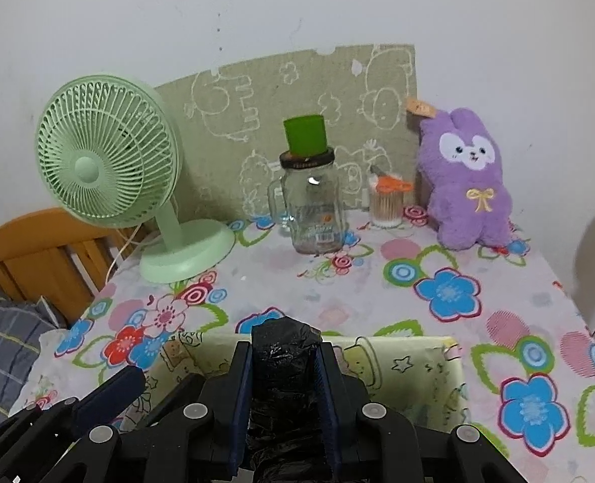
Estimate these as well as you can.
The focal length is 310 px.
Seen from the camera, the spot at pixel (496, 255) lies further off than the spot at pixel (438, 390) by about 8.4 inches.
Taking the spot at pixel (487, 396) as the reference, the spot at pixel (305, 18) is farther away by 7.2 inches.
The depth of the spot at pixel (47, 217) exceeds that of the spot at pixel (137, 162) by 10.8 inches.
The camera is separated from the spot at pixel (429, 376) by 6.9 inches.
